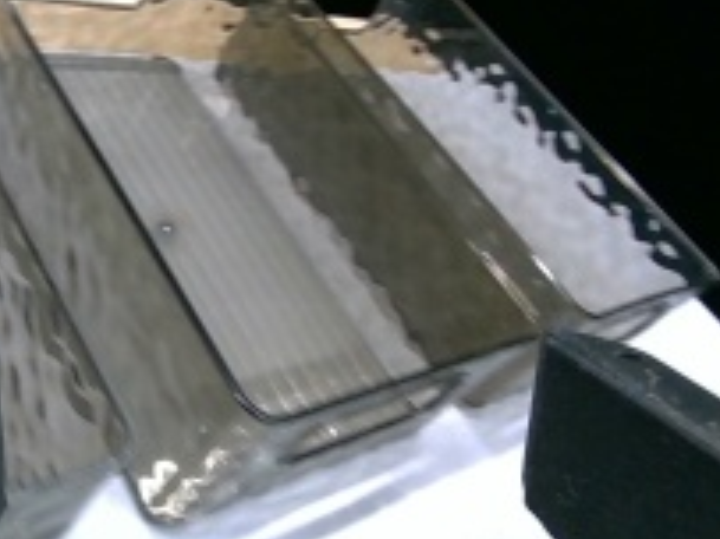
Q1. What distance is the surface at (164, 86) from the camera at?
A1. about 425 millimeters

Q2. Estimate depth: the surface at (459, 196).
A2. about 362 millimeters

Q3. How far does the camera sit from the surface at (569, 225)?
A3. about 498 millimeters

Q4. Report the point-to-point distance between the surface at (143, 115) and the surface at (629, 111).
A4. about 986 millimeters

